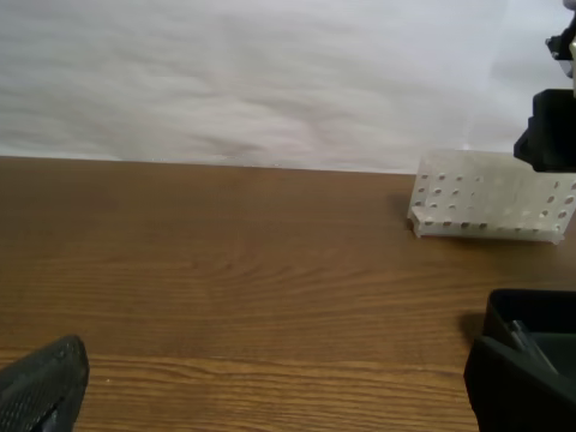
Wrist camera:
Q: Tell me the distance from the viewpoint to the surface at (84,365). Reply in plain English.
A: 9.6 centimetres or so.
Q: Which is nearer in depth, the surface at (232,138) or the surface at (168,249)? Reply in plain English.
A: The surface at (168,249) is nearer the lens.
Q: The surface at (113,399) or the surface at (183,130), which one's closer? Reply in plain English.
A: The surface at (113,399), by the look of it.
Q: Tell me the distance from the viewpoint to the surface at (300,58). Reply in plain English.
A: The surface at (300,58) sits about 55.2 centimetres away.
Q: Find the depth of the surface at (345,208). Reply in plain English.
A: 52.9 centimetres or so.
Q: Taking depth into account, what's the distance between the surface at (84,365) and the surface at (168,249)? Reply in plain English.
A: I'd say 34.0 centimetres.
